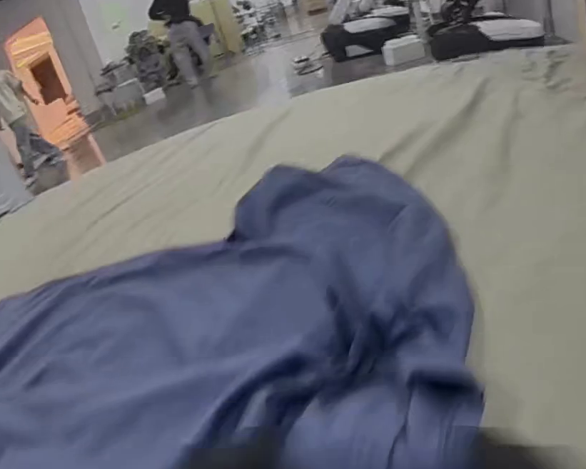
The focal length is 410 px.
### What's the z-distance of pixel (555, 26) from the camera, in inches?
99.3 in.

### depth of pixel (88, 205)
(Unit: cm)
78.5 cm.

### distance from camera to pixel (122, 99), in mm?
6260 mm.

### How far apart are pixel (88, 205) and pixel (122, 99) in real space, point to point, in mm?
6381 mm.

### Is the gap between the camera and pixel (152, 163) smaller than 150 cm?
Yes.

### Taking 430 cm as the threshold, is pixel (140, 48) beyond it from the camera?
Yes.

